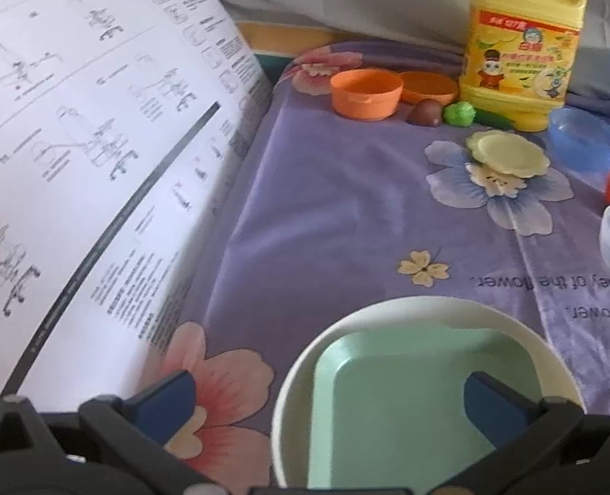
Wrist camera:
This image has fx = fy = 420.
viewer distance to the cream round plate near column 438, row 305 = 273 mm
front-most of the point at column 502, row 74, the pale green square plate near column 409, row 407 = the pale green square plate near column 409, row 407
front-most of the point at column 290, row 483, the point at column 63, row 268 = the point at column 290, row 483
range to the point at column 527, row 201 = 381 mm
